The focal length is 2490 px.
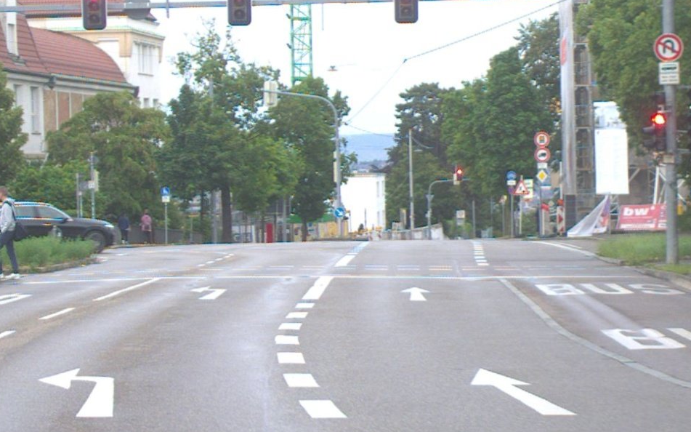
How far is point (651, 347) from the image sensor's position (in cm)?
2623

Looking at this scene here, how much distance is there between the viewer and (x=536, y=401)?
18.8m

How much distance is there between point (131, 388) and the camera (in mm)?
20004

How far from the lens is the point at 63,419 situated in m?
17.2

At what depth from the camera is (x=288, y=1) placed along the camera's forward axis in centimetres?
5307

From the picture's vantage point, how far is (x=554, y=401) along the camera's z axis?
18.9 m

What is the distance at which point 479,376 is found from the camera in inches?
858

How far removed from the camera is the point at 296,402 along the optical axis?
740 inches

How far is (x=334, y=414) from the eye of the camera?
17.6m
